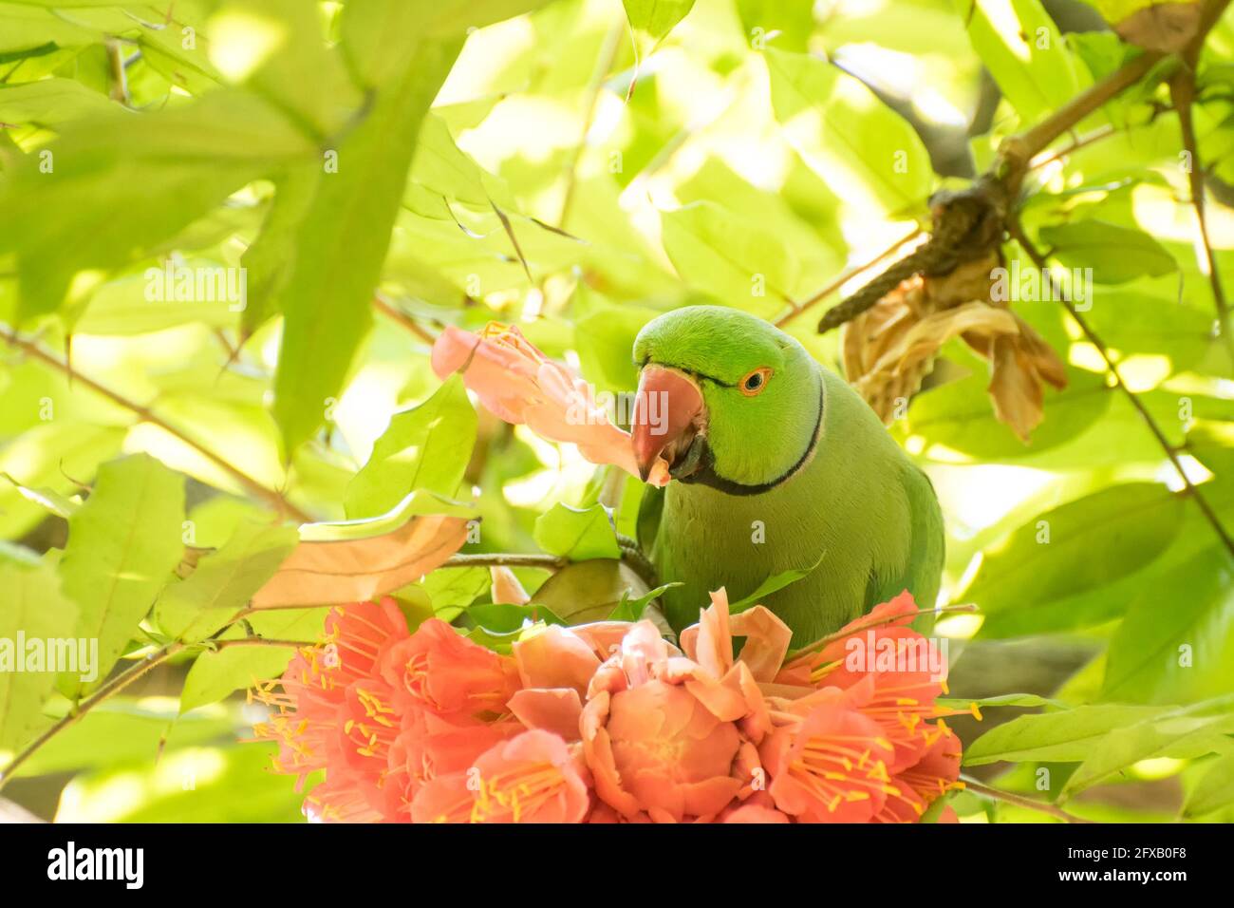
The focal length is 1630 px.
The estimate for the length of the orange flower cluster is 17.9 cm.
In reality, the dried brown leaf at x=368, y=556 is 2.0 cm wide.
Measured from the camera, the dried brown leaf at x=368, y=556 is 42.7 cm away.
